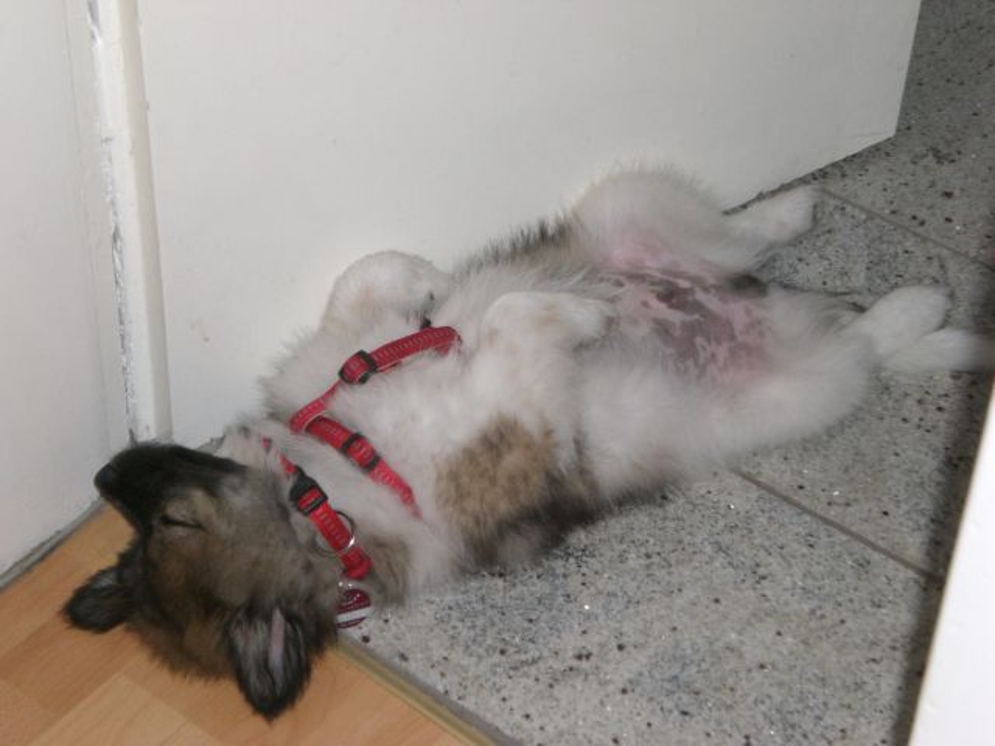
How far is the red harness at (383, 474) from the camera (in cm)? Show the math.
Edges: (424, 322), (347, 628)
Real size ≈ 21.0 cm
Apparent size = sqrt((424 - 347)^2 + (628 - 322)^2) = 316 px
Focal length ≈ 2500 px
Distance from the camera = focal length * real size / apparent size = 2500 * 21.0 / 316 = 166.1 cm
